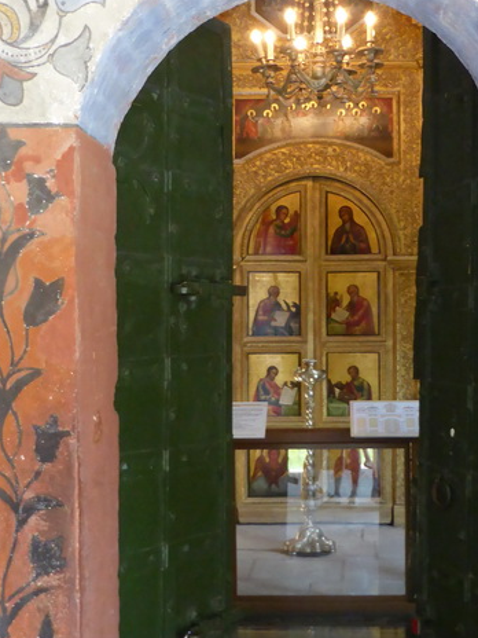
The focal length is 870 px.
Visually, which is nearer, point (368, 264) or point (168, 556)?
point (168, 556)

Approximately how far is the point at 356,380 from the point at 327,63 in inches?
115

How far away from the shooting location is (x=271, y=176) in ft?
25.6

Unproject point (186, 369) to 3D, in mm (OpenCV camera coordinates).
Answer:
(-172, 168, 2876)

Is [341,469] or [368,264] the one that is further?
[368,264]

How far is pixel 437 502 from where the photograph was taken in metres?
2.72

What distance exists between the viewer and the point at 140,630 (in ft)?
8.67

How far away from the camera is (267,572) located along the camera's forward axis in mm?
4053

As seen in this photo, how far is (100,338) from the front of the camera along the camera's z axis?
1917mm

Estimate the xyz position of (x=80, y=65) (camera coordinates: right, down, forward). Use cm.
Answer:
(-31, -50, 175)

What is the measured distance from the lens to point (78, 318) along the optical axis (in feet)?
5.78

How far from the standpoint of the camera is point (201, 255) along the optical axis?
2950 mm

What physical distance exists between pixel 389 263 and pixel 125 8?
619 cm

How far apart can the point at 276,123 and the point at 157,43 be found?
6.01 metres

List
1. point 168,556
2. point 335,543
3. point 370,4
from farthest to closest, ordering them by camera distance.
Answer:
point 370,4 → point 335,543 → point 168,556

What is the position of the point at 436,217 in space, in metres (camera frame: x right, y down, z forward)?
(0.64, -0.33, 2.81)

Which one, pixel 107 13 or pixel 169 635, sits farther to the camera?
pixel 169 635

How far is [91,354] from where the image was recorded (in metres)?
1.84

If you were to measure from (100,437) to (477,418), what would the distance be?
3.85 ft

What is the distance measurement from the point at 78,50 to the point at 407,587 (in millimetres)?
2546

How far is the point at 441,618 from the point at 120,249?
5.00 ft

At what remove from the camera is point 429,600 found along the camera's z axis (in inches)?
109

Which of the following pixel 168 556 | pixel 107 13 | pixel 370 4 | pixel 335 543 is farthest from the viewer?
pixel 370 4
